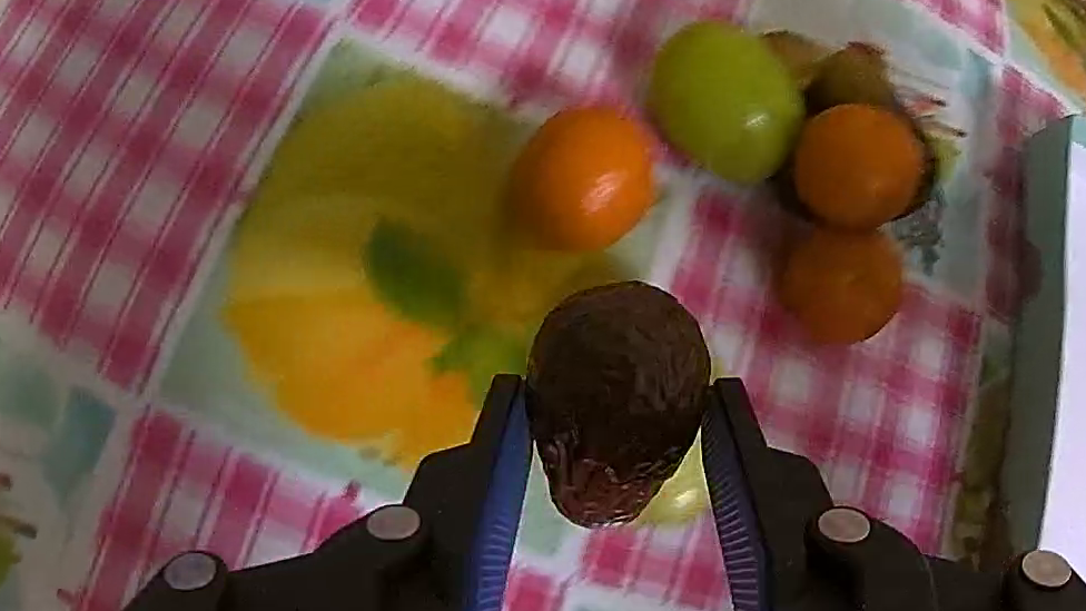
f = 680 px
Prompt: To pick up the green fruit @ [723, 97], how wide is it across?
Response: 0.047 meters

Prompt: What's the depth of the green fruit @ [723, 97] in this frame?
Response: That's 0.189 meters.

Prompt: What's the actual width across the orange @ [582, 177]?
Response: It measures about 0.036 meters.

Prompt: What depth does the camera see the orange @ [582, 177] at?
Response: Close to 0.167 meters.

